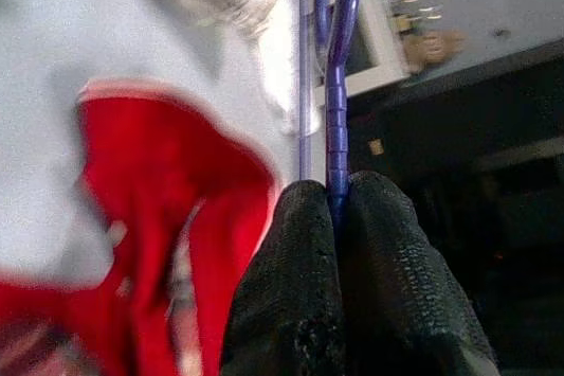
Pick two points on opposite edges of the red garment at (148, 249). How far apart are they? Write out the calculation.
True size ≈ 15.4 cm
Edges: (82, 348), (224, 137)
Size in pixels = √((224 − 82)² + (348 − 137)²) = 254 px
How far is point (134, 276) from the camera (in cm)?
24.6
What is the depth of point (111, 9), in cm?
34.2
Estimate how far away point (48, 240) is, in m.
0.23
